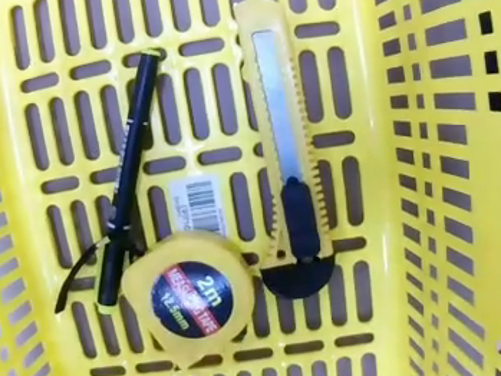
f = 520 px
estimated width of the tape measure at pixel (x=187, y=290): 2.2 inches.
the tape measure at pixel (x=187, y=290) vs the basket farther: The tape measure.
